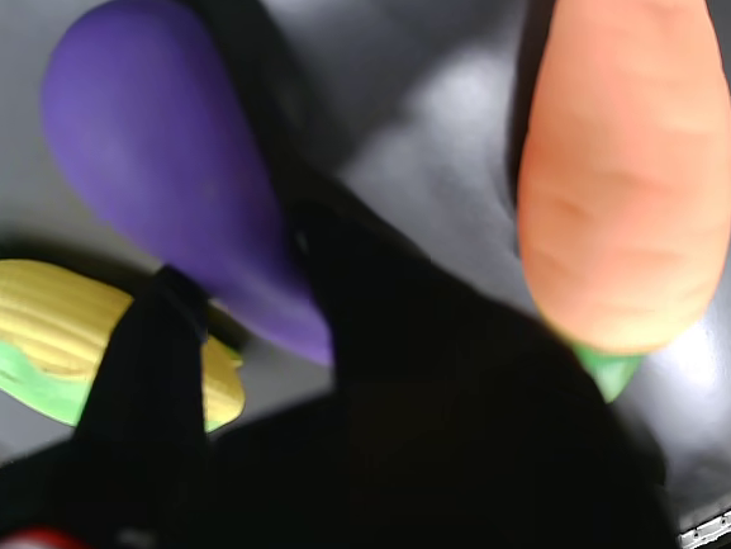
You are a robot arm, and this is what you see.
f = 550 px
Q: Determine the distance from pixel (617, 180) to pixel (490, 216).
A. 3.5 centimeters B. 6.9 centimeters C. 4.9 centimeters
A: C
Q: From the camera, how far is pixel (660, 142)?
A. 8.0 centimeters B. 4.6 centimeters
A: A
Q: What's the camera depth reading for pixel (280, 10)?
A. 4.5 centimeters B. 9.9 centimeters
A: B
Q: From the camera, how far is pixel (608, 206)?
A. 12.7 centimeters B. 6.1 centimeters C. 8.8 centimeters D. 18.5 centimeters
A: C
Q: How far from the camera would you say pixel (352, 13) is?
A. 5.4 centimeters B. 9.9 centimeters
A: B
Q: Estimate the distance from the camera to pixel (490, 216).
A. 36.5 centimeters B. 22.0 centimeters C. 13.2 centimeters
A: C
